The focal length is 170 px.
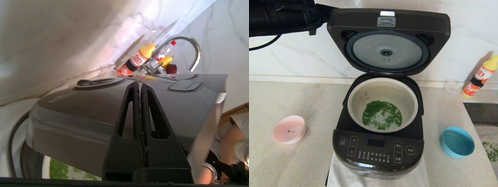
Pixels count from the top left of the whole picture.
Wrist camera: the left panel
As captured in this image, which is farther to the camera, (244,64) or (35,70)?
(244,64)

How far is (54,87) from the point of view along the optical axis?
47.4cm

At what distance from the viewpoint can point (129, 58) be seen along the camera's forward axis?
794mm

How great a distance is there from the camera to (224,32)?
80.8 cm

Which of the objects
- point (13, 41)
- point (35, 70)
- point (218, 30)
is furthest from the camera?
point (218, 30)

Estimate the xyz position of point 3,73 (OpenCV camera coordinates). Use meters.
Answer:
(-0.213, -0.036, 0.294)

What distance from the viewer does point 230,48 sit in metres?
0.823

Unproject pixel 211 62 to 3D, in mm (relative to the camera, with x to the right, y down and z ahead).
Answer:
(447, -158, 886)

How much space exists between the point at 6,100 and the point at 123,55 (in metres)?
0.491

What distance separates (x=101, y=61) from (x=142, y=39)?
238mm

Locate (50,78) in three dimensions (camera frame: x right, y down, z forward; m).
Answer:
(-0.189, -0.038, 0.426)

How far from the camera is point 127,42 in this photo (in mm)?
645

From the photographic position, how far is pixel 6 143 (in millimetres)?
372

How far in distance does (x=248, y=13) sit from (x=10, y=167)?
1002 millimetres

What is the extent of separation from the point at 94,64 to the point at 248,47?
0.717m

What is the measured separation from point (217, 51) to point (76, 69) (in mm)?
708

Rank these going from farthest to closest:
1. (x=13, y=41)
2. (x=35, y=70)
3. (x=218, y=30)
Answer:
(x=218, y=30), (x=35, y=70), (x=13, y=41)

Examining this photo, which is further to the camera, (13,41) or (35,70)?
(35,70)

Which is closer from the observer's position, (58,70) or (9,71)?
(9,71)

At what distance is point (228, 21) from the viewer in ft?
2.570

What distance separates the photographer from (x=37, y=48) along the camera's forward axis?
31.3cm

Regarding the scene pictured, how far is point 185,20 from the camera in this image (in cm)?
80.8

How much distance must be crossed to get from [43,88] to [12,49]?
0.603ft
